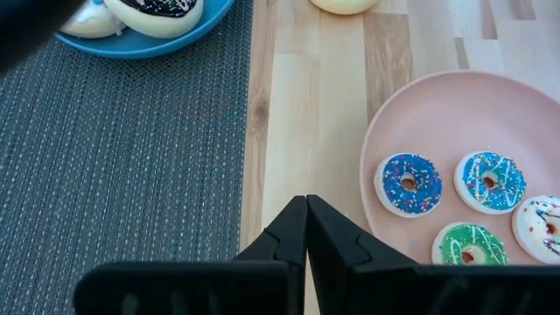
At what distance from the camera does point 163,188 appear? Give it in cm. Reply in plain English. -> Along the camera's viewing axis, point 163,188 is 22.9 cm out.
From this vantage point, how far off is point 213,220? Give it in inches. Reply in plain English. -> In this image, the depth of point 213,220 is roughly 8.7 in.
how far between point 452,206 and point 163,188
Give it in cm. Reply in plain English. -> The real-world distance between point 452,206 and point 163,188 is approximately 23.0 cm.
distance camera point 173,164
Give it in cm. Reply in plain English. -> From the viewpoint of this photo, point 173,164 is 23.5 cm away.
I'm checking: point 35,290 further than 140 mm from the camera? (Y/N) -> Y
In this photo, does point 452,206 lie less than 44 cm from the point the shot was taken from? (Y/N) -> Y
